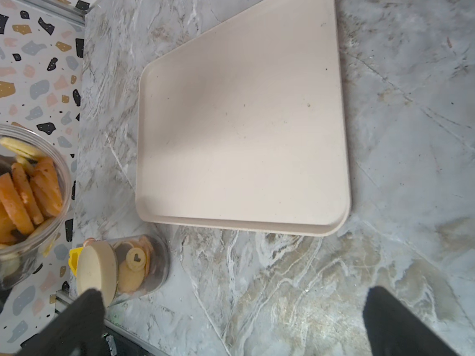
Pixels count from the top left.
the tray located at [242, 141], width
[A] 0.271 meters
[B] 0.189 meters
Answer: A
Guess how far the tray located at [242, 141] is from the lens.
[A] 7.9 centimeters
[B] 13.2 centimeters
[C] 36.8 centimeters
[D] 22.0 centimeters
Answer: C
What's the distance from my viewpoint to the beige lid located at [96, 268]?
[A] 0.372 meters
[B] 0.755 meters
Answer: A
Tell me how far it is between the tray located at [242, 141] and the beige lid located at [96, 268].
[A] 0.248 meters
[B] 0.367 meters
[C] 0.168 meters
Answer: A
